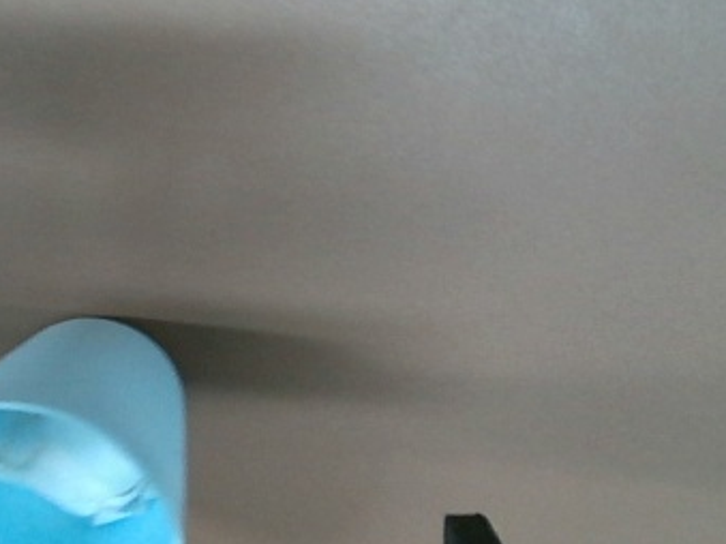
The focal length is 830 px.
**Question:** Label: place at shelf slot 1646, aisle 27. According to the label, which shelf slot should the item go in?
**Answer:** The item should go in shelf slot 1646.

**Question:** Depth reading at the cup at (43, 506)?
**Answer:** 24.6 centimeters

**Question:** Guess how far the point at (448, 13) is from the lens.
**Answer:** 23.4 centimeters

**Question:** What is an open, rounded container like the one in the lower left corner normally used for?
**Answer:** Holding things, such as drinks

**Question:** The point at (345, 240) is how far from the cup at (43, 506)?
**Answer:** 12.2 centimeters

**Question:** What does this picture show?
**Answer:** A light blue cup-like container sits at the lower left of a plain greyish-brown surface, with a small dark object poking in at the bottom edge.

**Question:** What is the direct line distance between the point at (112, 305) and the point at (720, 313)?
**Answer:** 18.7 centimeters

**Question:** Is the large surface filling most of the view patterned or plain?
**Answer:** Plain, with soft shadows

